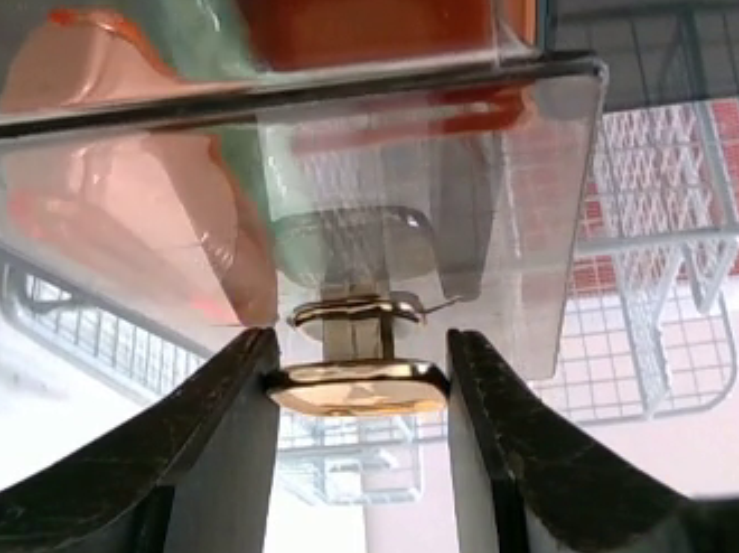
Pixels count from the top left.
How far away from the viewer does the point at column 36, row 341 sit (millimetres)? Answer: Approximately 255 mm.
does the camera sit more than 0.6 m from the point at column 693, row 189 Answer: No
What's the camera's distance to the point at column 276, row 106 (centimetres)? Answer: I'd estimate 9.9 cm.
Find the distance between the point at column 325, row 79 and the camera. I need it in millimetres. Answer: It's about 99 mm away.
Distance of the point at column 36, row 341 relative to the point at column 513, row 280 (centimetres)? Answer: Roughly 16.2 cm in a straight line.
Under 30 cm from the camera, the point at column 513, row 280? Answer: Yes
